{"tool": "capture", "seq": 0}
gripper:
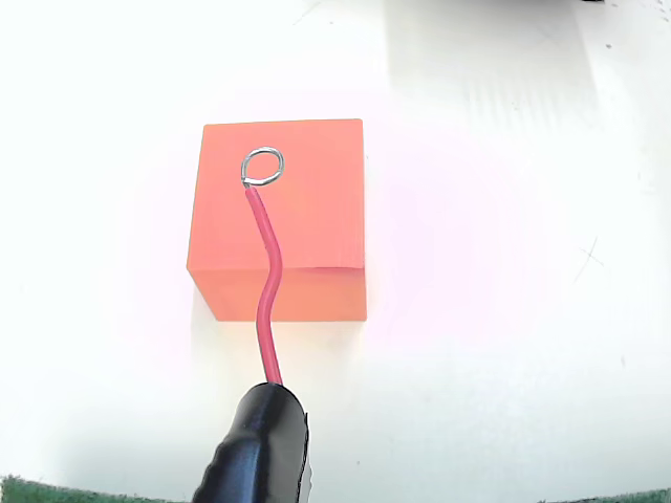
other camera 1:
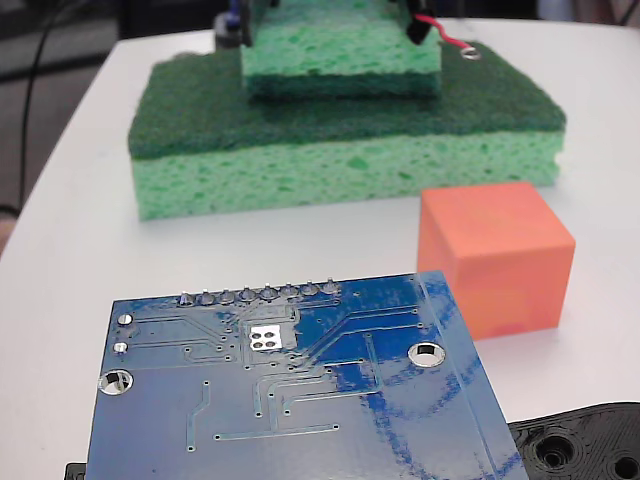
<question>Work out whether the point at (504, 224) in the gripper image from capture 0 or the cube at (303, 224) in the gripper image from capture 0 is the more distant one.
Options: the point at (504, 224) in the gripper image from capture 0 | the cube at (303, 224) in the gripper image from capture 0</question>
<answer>the point at (504, 224) in the gripper image from capture 0</answer>
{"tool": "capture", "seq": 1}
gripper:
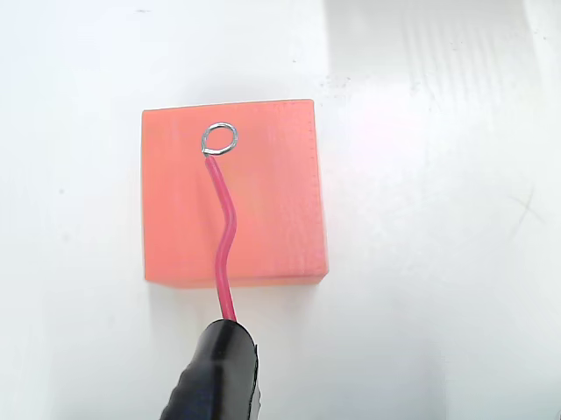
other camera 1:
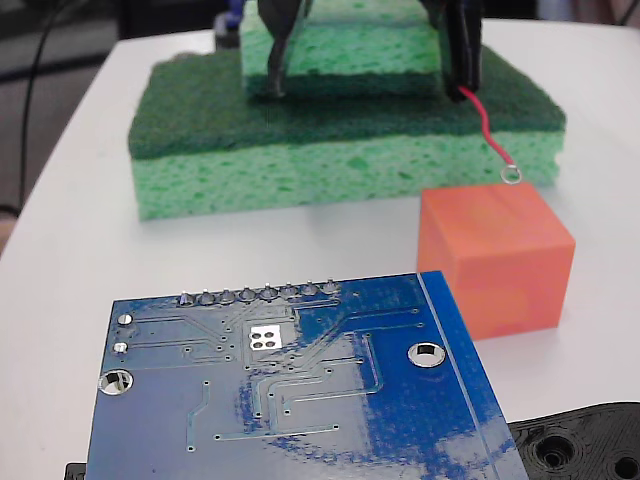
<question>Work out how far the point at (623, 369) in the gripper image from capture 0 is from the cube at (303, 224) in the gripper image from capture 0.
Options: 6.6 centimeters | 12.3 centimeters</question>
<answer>12.3 centimeters</answer>
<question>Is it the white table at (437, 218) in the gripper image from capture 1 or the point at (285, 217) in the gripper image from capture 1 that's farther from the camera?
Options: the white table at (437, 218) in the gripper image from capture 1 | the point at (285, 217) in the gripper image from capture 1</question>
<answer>the white table at (437, 218) in the gripper image from capture 1</answer>
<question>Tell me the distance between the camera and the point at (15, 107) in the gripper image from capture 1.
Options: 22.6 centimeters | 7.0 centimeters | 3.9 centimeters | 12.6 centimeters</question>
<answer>22.6 centimeters</answer>
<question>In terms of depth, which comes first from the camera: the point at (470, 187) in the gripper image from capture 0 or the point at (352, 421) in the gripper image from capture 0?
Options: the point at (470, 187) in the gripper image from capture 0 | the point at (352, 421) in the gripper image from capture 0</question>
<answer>the point at (352, 421) in the gripper image from capture 0</answer>
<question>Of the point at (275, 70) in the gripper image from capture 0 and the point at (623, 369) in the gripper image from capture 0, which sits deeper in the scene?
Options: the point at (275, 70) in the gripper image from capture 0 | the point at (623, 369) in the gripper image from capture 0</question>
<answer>the point at (275, 70) in the gripper image from capture 0</answer>
